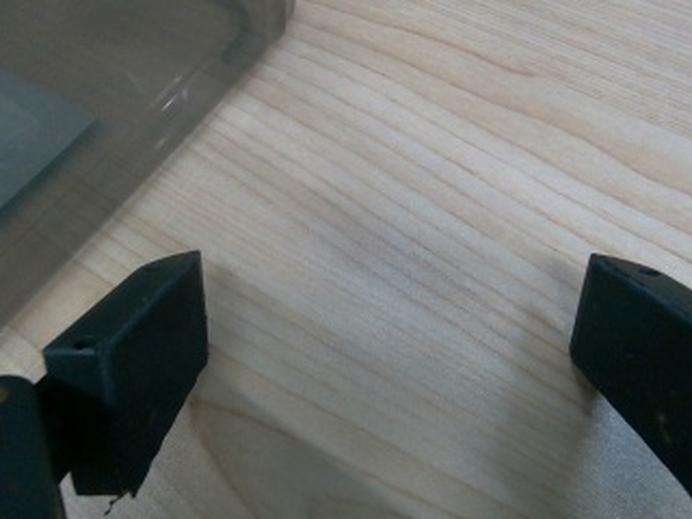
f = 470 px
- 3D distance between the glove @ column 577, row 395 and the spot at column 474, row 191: Not in the image
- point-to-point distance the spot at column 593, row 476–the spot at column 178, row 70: 14.8 cm
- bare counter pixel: column 489, row 163
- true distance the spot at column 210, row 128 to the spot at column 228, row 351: 6.5 cm
